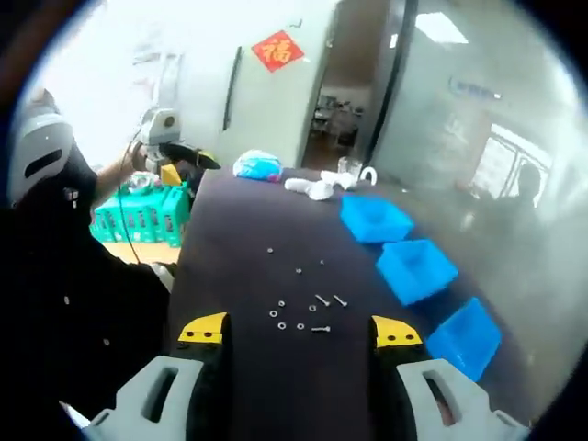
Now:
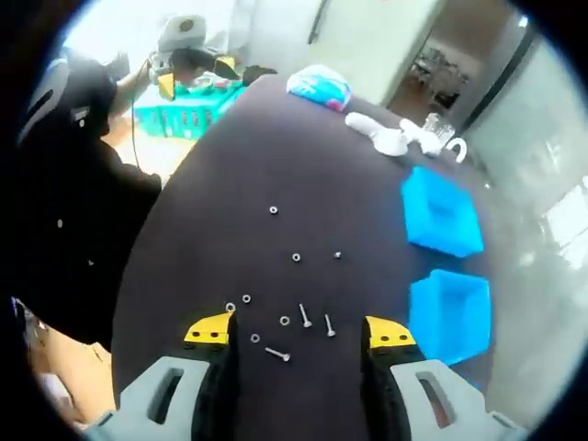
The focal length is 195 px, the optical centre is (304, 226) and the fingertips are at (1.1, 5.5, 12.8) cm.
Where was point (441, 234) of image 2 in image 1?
[379, 228]
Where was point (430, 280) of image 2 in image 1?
[386, 252]
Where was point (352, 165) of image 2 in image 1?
[302, 213]
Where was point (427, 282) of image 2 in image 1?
[385, 254]
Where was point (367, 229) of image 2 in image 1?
[330, 244]
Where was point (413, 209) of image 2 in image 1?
[353, 223]
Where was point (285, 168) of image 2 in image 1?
[262, 227]
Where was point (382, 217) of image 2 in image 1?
[336, 235]
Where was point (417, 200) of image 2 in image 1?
[353, 217]
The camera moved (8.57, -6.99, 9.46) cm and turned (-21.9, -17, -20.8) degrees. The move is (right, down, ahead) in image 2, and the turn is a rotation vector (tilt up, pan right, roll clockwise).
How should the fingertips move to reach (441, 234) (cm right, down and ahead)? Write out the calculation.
Same point in image 1: (379, 228)
Lens distortion: large, but it has little effect on this depth
With the camera's turn undone = (379, 228) rotated by (21.9, 17, 20.8) degrees = (470, 191)
Parallax in y = 191 - 234 = -43 px
Pixels from centre = 191 - 226 = -35 px
Depth = (focal length * move down - pixels from centre * move ahead) / parallax = (195 * (-6.99) - (-35) * 9.46) / (-43) = (-1363.05 - (-331.1)) / (-43) = -1031.95 / (-43) = 24.0 cm
Right of the camera ~ 20.6 cm
Down from the camera ~ 1.2 cm
Offset = (right, down, depth) - fingertips = (20.6, 1.2, 24.0) - (1.1, 5.5, 12.8) = (19.5, -4.3, 11.2) cm
If I closed now, would that point be between the fingertips? no
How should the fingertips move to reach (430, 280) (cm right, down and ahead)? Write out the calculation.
Same point in image 1: (386, 252)
Lens distortion: too large to triangulate
Depth ~ 19.5 cm
Right of the camera ~ 15.4 cm
Down from the camera ~ 6.6 cm
Offset = (right, down, depth) - fingertips = (15.4, 6.6, 19.5) - (1.1, 5.5, 12.8) = (14.3, 1.1, 6.7) cm
If I closed now, would that point be between the fingertips? no
